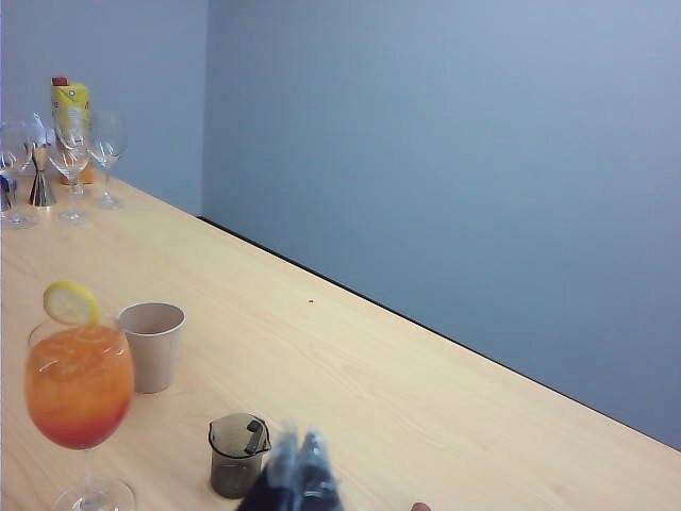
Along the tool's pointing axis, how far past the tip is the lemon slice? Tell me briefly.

0.240 m ahead.

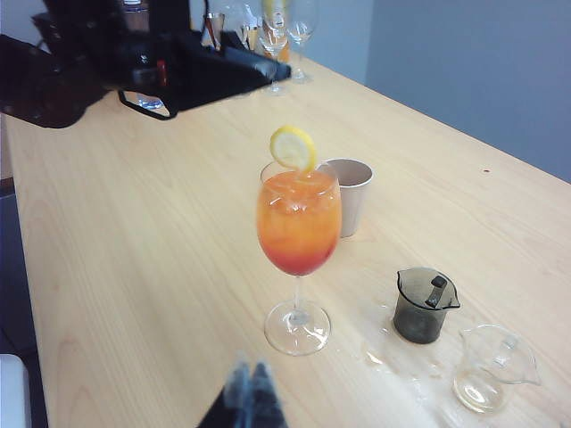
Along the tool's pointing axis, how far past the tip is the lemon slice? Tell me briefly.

0.266 m ahead.

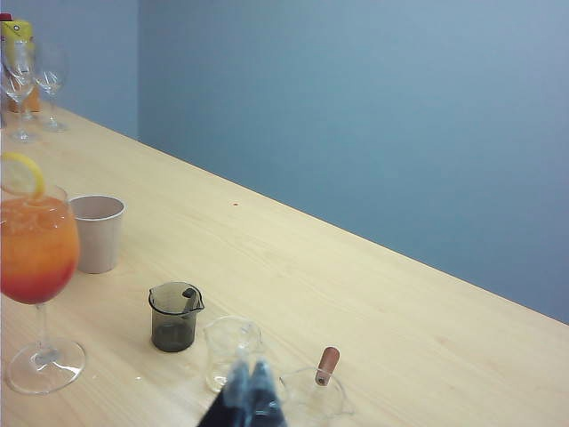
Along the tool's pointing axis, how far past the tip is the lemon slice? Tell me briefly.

0.253 m ahead.

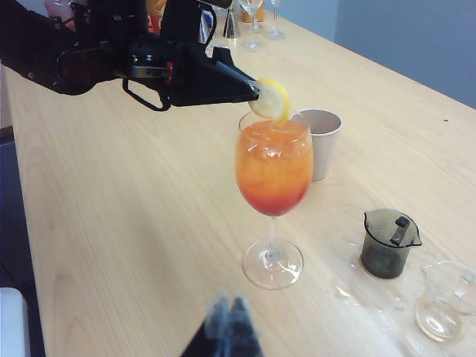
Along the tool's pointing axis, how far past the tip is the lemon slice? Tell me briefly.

0.264 m ahead.

